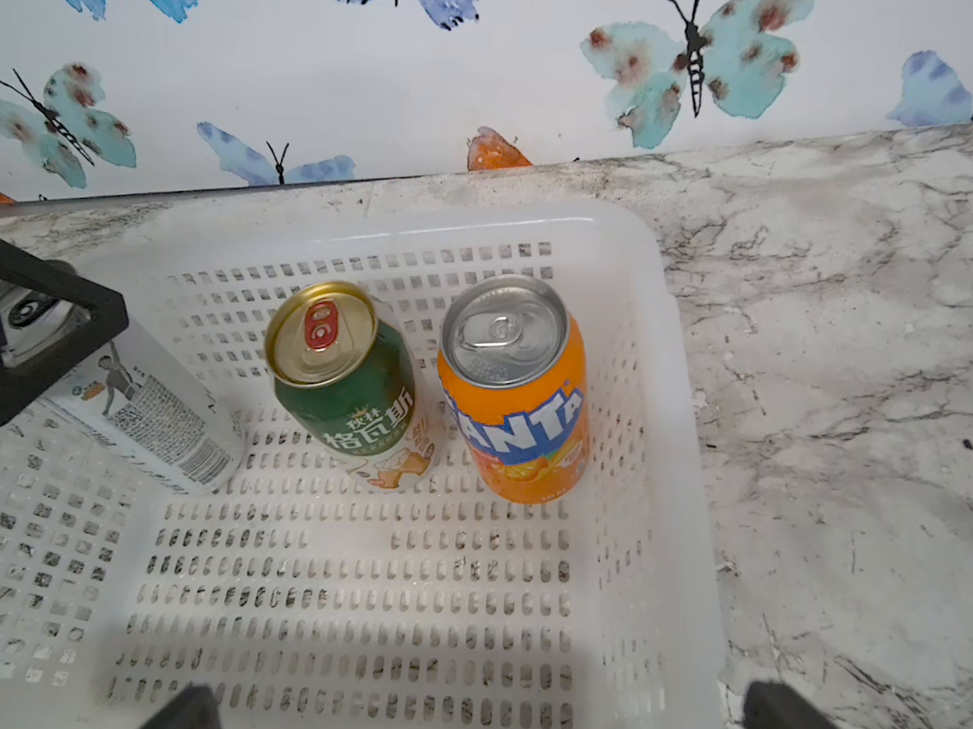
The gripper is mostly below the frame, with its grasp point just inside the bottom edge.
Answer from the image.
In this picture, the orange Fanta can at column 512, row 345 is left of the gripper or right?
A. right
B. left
A
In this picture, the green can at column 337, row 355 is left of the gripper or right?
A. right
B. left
B
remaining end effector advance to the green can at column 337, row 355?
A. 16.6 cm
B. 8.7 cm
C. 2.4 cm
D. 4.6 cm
A
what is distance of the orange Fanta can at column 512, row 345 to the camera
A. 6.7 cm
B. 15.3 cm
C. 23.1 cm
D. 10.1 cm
C
